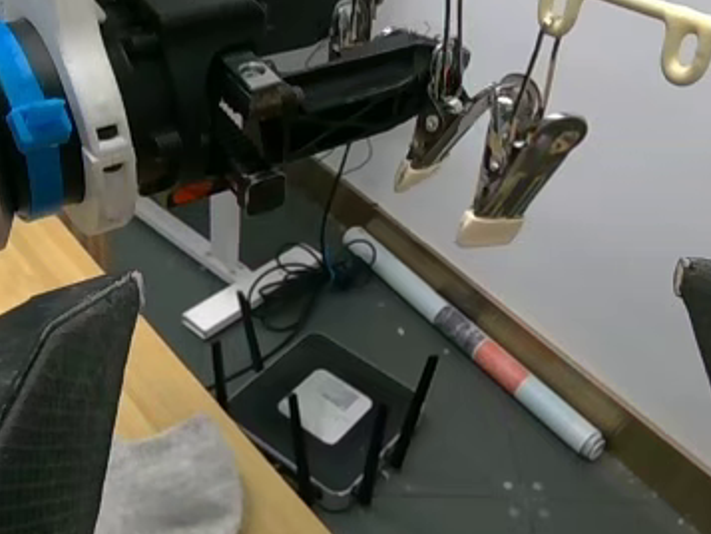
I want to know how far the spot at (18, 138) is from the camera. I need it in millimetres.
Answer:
About 177 mm.
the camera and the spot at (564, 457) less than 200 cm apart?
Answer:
Yes
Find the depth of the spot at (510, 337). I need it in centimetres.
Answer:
130.0 cm from the camera.
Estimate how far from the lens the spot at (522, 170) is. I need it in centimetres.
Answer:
22.3 cm from the camera.
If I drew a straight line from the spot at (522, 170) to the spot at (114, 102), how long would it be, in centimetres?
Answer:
11.4 cm
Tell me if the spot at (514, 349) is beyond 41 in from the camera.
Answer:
Yes
